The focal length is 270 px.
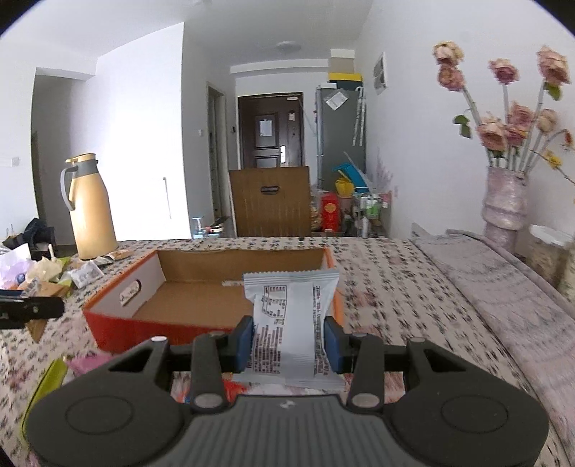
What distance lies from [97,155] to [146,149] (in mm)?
823

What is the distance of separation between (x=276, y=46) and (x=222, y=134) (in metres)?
1.652

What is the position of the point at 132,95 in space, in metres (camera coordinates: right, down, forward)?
(-1.799, -1.901, 2.273)

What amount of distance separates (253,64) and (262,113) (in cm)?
95.2

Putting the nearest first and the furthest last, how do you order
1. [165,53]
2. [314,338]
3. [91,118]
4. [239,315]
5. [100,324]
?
[314,338] → [100,324] → [239,315] → [165,53] → [91,118]

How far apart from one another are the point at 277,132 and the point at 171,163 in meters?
2.462

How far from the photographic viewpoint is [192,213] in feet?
9.566

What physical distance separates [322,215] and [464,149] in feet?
3.761

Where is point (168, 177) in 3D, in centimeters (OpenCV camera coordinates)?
(-132.9, -90.7, 265.2)

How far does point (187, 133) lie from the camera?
8.577ft

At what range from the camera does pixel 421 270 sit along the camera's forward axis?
1.693 ft

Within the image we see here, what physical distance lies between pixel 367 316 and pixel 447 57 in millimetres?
588

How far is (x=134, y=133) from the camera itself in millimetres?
2458

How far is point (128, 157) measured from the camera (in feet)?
8.428

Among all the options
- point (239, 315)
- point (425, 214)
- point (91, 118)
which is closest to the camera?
point (239, 315)

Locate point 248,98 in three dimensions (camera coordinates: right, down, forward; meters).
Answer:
(-0.715, -2.907, 4.186)

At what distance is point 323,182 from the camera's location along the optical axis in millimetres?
3016

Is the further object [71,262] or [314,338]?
[71,262]

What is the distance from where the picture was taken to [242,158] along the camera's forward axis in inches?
181.86

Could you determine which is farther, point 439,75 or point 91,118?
point 91,118

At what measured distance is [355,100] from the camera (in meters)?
2.599

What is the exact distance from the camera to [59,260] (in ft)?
1.645

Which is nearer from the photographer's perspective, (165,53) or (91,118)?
(165,53)
